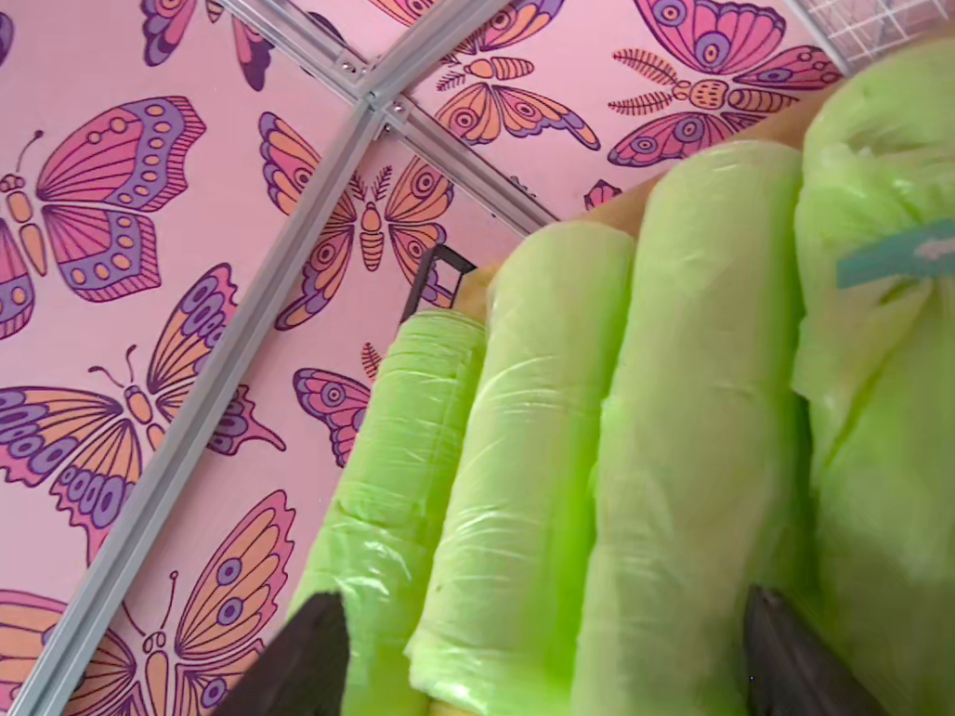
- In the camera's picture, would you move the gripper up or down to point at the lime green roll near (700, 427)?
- up
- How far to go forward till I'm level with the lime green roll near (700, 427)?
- 0.027m
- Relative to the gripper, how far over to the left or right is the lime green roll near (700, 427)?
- right 0.028m
